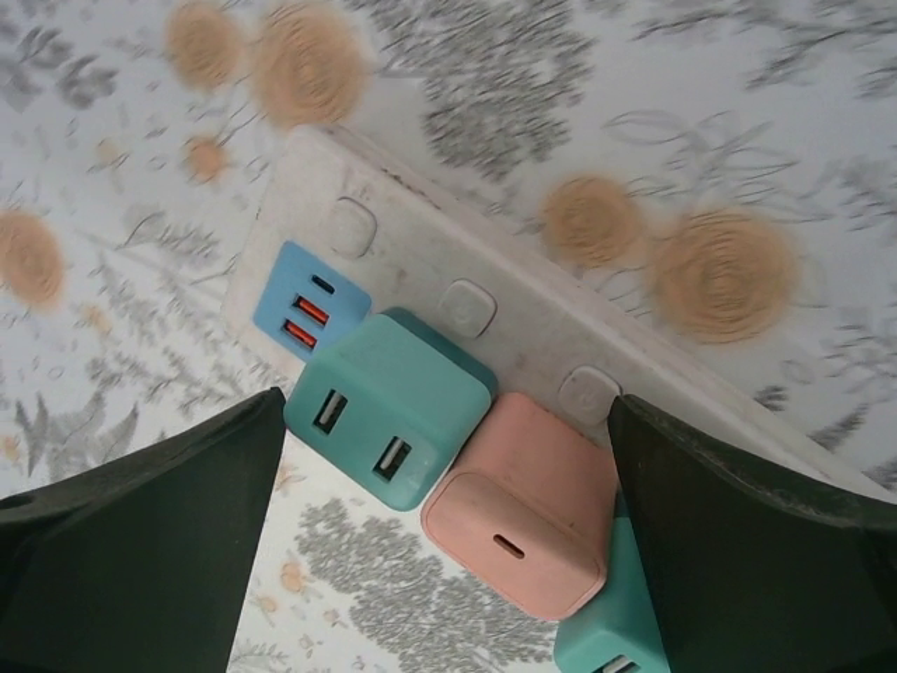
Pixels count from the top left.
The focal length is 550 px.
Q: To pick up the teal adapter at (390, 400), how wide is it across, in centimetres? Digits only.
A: 3.9
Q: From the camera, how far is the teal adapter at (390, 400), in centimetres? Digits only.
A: 12.5
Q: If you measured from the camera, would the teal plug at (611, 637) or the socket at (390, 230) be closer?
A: teal plug
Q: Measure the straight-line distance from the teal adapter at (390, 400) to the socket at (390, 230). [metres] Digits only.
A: 0.053
